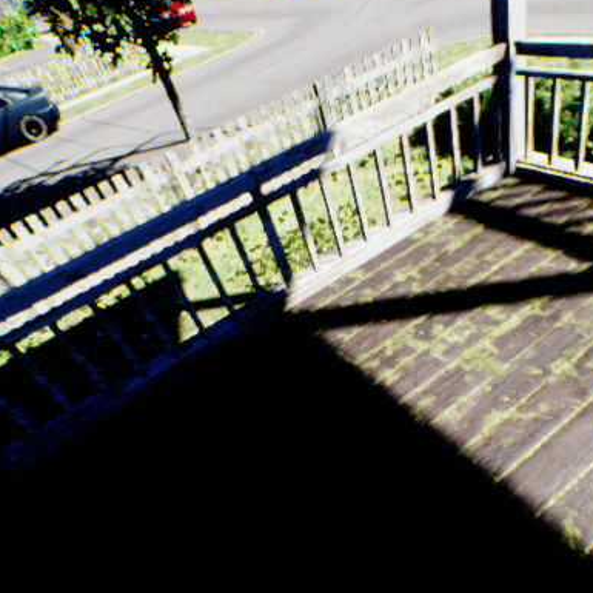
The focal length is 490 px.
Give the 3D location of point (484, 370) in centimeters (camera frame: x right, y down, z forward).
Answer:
(116, 46, 289)

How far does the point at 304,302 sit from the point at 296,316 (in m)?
0.17

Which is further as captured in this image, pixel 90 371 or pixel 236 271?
pixel 236 271

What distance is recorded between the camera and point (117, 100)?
60.1 ft

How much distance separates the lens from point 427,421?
2716 mm

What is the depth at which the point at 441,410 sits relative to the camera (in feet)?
9.01

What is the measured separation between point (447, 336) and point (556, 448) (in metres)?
1.08

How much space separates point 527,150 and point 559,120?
253 centimetres

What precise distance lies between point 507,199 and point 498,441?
263cm

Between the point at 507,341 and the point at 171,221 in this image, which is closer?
the point at 507,341

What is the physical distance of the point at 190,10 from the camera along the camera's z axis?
28745 millimetres

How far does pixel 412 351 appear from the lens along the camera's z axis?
321 cm

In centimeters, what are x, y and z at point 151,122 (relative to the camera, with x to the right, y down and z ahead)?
(-386, -462, 1490)

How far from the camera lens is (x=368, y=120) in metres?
3.80

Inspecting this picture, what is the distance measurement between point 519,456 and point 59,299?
6.58 m

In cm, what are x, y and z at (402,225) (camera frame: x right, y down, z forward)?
(94, -59, 433)

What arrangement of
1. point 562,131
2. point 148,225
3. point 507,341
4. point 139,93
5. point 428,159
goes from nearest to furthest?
point 507,341 < point 148,225 < point 428,159 < point 562,131 < point 139,93

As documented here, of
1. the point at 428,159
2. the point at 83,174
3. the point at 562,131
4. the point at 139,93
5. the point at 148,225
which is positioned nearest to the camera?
the point at 148,225

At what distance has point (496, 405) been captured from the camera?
104 inches

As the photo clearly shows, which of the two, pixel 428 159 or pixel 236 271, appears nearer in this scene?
pixel 428 159

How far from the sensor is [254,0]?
1208 inches

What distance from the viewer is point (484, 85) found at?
4.23 metres

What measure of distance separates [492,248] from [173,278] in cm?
242
